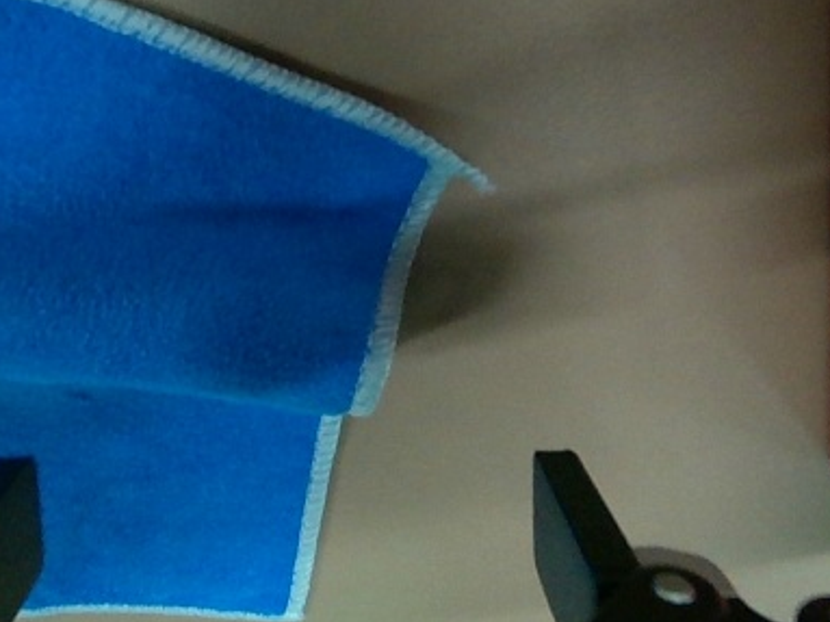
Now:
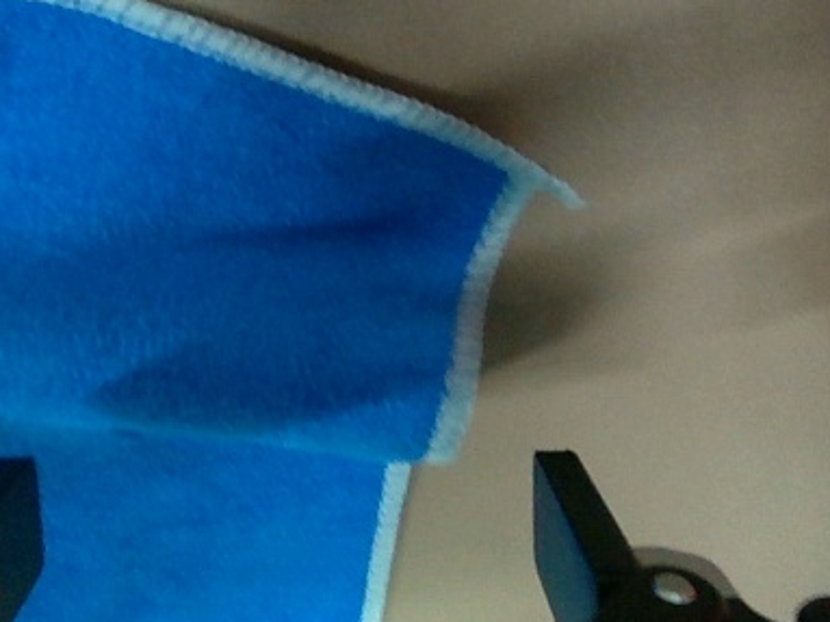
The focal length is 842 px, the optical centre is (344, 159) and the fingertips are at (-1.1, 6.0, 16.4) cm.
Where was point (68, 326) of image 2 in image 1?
[31, 289]
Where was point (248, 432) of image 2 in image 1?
[192, 386]
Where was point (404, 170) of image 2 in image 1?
[337, 155]
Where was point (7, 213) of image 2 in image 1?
out of view
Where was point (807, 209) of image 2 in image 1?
[688, 200]
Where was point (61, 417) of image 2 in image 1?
[22, 373]
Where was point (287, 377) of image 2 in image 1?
[228, 337]
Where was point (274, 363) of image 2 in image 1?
[216, 324]
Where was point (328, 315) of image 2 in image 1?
[266, 283]
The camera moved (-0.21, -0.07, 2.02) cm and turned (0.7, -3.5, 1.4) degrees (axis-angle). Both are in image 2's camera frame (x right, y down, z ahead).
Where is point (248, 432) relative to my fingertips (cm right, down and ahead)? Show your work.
Match in image 1: (192, 386)
Lens distortion: small
Without the rotation = (192, 386) rotated by (-0.7, 3.5, -1.4) degrees = (250, 398)
Parallax in y = 398 - 432 = -34 px
Pixels from centre = 398 - 159 = 239 px
Depth = (focal length * move down - pixels from centre * move ahead) / parallax = (842 * (-0.07) - 239 * 2.02) / (-34) = (-58.94 - 482.78) / (-34) = -541.72 / (-34) = 15.9 cm
Right of the camera = (x - centre x) * depth / focal length = (248 - 344) * 15.9 / 842 = -1.8 cm
Down from the camera = (y - centre y) * depth / focal length = (432 - 159) * 15.9 / 842 = 5.2 cm
From the fingertips = (right, down, depth) - fingertips = (-1.8, 5.2, 15.9) - (-1.1, 6.0, 16.4) = (-0.7, -0.8, -0.5) cm
Would the fingertips close on that exact spot? yes
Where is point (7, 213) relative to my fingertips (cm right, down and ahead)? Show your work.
Match in image 1: out of view, so can't triangulate
Estimated depth: about 16.8 cm
Right of the camera = (x - centre x) * depth / focal length = (7 - 344) * 16.8 / 842 = -6.7 cm
Down from the camera = (y - centre y) * depth / focal length = (213 - 159) * 16.8 / 842 = 1.1 cm
From the fingertips = (right, down, depth) - fingertips = (-6.7, 1.1, 16.8) - (-1.1, 6.0, 16.4) = (-5.6, -4.9, 0.4) cm
Would the fingertips close on that exact spot? no
